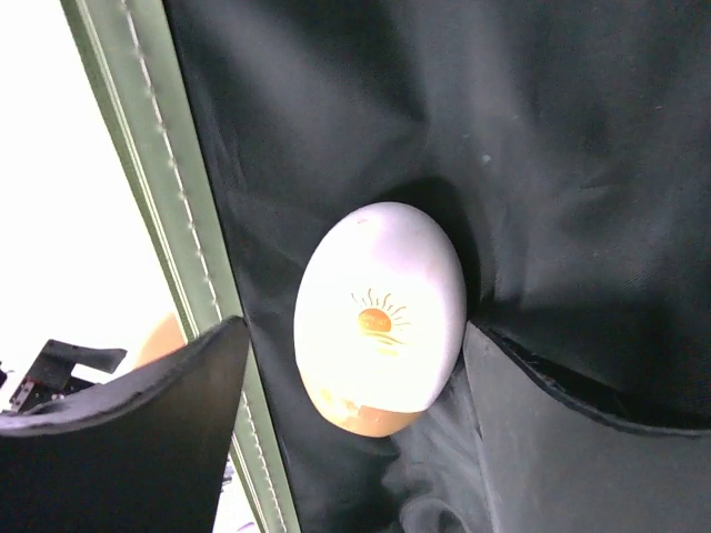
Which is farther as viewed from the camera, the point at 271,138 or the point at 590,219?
the point at 271,138

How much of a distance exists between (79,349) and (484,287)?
2.290 ft

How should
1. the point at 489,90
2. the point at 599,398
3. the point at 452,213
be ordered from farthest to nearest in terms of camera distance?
the point at 452,213, the point at 489,90, the point at 599,398

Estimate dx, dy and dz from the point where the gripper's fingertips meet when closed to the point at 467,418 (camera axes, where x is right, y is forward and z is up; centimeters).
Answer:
(4.3, 1.9, -3.8)

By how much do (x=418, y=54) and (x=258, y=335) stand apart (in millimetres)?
120

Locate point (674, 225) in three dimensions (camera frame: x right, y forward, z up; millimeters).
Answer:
(60, 81, 9)

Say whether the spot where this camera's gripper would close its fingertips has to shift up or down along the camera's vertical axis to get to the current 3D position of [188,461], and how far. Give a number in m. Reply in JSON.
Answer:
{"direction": "down", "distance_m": 0.022}

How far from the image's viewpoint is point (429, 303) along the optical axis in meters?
0.118

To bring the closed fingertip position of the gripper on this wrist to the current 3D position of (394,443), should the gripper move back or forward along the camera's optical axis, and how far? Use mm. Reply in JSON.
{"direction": "forward", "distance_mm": 75}

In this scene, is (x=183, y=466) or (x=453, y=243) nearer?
(x=183, y=466)

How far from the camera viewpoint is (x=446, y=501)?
0.718 feet

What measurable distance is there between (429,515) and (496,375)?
0.165 meters

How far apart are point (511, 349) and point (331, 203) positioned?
3.00 inches

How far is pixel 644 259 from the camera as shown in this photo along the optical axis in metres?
0.087

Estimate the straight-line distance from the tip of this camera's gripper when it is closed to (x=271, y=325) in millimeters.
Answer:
43

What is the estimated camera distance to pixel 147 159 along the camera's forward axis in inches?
5.05

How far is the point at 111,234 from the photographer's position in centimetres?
73.5

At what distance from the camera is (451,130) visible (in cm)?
11.7

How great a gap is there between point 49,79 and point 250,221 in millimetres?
660

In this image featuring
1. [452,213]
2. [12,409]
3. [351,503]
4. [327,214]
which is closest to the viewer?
[452,213]

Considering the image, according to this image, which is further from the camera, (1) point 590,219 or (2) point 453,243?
(2) point 453,243

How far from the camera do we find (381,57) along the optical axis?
0.390 feet

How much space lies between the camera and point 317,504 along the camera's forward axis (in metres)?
0.252

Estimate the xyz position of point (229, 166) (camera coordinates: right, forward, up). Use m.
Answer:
(-0.041, 0.137, 0.033)

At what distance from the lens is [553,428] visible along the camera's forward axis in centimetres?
7.8

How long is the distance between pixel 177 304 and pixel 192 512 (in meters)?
0.079

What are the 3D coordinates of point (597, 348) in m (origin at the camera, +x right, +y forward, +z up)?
(0.059, 0.107, -0.019)
